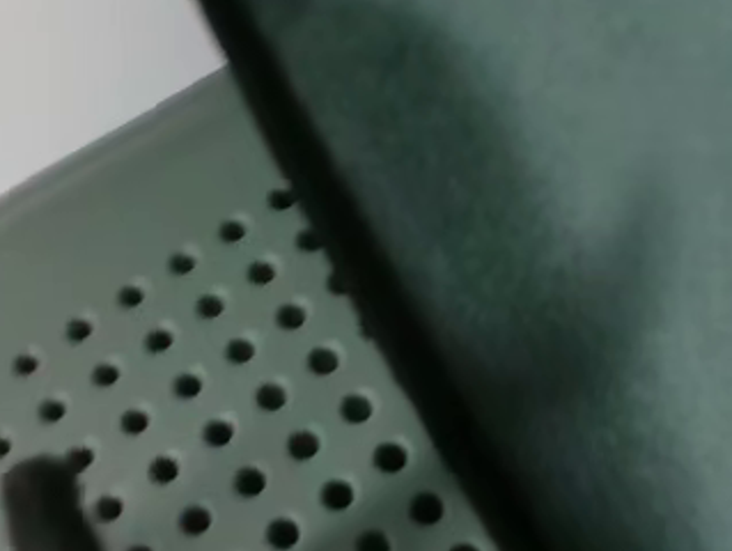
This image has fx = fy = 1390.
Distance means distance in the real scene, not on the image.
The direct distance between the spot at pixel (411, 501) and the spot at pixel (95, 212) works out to seventy-three millimetres.
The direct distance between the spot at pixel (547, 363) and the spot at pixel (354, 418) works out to thirty millimetres.
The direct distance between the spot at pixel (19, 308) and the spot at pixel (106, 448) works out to twenty-nine millimetres.
